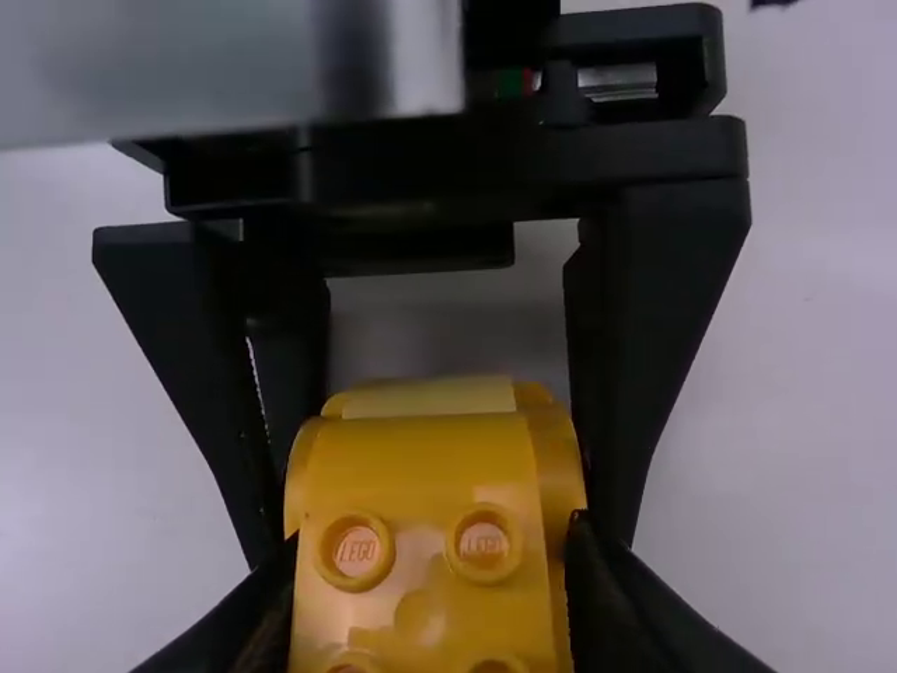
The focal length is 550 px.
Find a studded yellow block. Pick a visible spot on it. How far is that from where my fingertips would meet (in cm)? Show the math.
Where the fingertips would meet: pixel (454, 544), depth ≈ 9.5 cm
Studded yellow block: pixel (435, 491), depth ≈ 7.6 cm
Forward = object depth − fingertip depth = 7.6 − 9.5 = -1.9 cm
Right of the fingertips ≈ -0.3 cm
Down from the fingertips ≈ -1.4 cm
Straight-line distance = √(forward² + right² + down²) = √((-1.9)² + (-0.3)² + (-1.4)²) = 2.4 cm
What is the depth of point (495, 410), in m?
0.094
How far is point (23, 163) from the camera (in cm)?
19.3
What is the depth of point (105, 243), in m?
0.089
